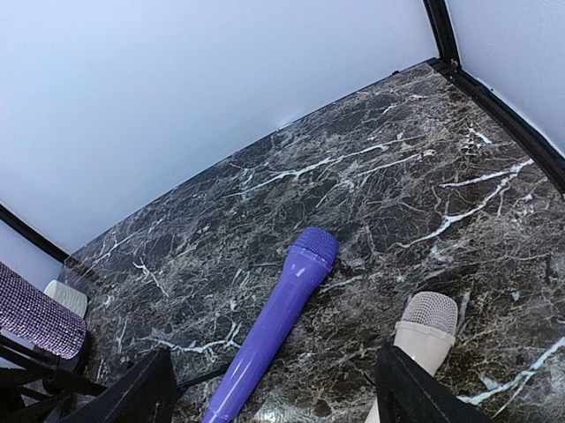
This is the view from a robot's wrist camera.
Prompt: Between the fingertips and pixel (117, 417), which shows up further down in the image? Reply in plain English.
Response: Pixel (117, 417) is further down in the image.

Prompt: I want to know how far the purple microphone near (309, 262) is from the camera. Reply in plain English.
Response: 28.4 centimeters or so.

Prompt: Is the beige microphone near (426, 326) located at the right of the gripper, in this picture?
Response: yes

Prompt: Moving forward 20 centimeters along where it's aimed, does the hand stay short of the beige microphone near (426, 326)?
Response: no

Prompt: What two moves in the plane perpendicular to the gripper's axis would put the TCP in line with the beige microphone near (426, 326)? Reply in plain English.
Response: Aligning the claw with the beige microphone near (426, 326) in the end effector's frame takes 10.7 centimeters right and 6.5 centimeters down.

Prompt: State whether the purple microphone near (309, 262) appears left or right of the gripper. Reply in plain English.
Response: Right, judging by the image.

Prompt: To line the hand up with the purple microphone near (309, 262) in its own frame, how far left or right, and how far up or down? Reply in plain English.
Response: Move the gripper 3.2 centimeters right and 7.8 centimeters down.

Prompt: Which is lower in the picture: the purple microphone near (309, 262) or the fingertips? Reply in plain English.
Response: The fingertips are lower in the picture.

